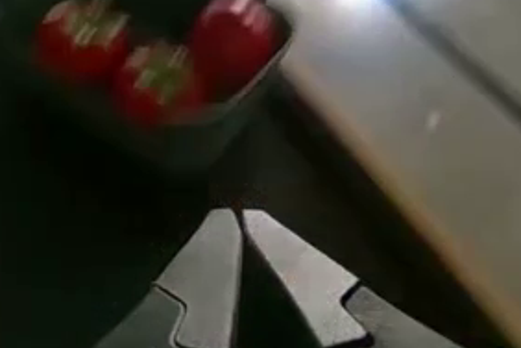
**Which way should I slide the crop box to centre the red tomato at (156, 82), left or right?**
left

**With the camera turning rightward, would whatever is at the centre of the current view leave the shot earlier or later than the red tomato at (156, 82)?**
later

